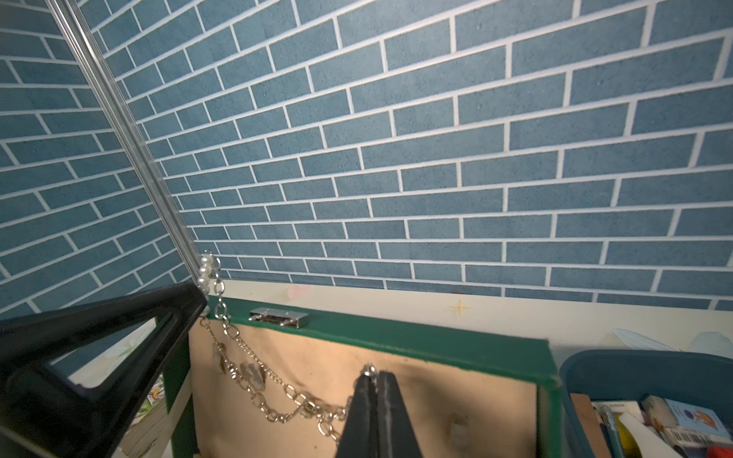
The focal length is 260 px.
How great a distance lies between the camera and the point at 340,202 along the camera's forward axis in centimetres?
49.2

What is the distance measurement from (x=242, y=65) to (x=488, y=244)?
1.644 feet

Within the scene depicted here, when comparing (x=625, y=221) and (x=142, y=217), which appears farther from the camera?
(x=142, y=217)

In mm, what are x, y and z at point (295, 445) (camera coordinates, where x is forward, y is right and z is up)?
(154, -45, -116)

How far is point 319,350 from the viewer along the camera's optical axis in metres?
0.139

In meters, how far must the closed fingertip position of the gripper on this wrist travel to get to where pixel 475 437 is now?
0.051

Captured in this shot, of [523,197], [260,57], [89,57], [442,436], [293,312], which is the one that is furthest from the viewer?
[89,57]

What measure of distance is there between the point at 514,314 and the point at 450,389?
1.162 feet

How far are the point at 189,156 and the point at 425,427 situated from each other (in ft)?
2.240

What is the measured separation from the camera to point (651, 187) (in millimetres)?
315

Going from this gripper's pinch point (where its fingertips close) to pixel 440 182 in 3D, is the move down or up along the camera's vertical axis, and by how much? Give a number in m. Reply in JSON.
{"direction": "up", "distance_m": 0.132}

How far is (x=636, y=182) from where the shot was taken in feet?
1.044

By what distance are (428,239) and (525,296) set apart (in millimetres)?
184

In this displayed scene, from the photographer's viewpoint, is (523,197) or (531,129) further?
(523,197)

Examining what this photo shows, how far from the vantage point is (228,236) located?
65.2 centimetres

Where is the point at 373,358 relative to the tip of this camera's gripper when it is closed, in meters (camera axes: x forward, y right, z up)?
(0.027, 0.001, -0.003)

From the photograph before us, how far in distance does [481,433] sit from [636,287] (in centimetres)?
43.0

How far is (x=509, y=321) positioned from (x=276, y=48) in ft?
1.764

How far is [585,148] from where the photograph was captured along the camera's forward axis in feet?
1.056

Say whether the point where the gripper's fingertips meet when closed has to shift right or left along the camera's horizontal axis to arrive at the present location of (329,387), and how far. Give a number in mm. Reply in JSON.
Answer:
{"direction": "left", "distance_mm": 22}

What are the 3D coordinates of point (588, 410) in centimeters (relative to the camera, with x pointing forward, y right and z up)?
(22.8, 19.4, -14.3)

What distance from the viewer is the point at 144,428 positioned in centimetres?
31.3

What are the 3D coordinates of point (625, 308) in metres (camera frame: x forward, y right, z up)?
(0.369, 0.367, -0.094)

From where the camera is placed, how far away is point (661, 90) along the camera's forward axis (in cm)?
27.7

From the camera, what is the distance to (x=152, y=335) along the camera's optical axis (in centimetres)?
10.5

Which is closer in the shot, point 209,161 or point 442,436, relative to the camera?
point 442,436

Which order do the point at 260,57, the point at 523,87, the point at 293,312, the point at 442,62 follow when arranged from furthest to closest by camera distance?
the point at 260,57 > the point at 442,62 > the point at 523,87 > the point at 293,312
